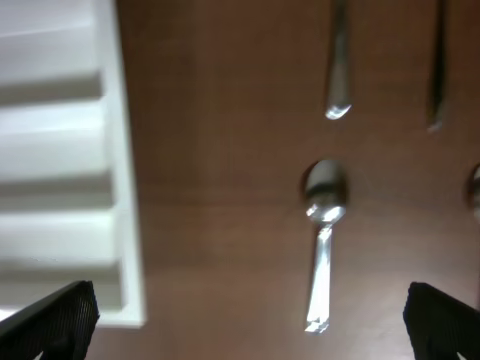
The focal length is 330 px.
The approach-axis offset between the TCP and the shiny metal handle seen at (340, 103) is 254 mm.
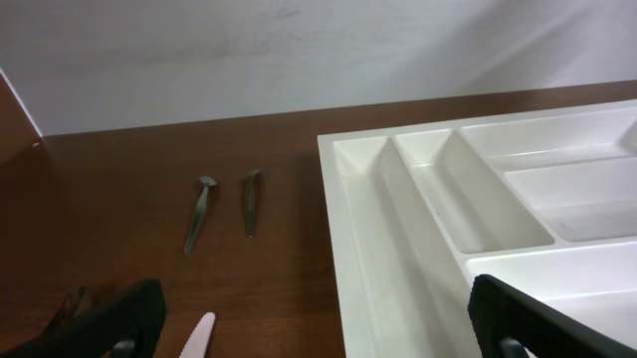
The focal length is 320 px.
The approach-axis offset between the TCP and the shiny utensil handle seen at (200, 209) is 267 mm.
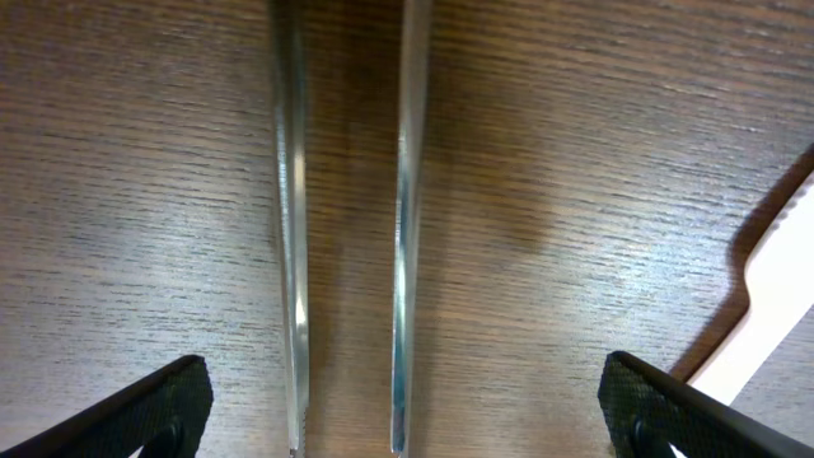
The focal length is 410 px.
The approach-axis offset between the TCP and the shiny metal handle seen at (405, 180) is 19 mm.
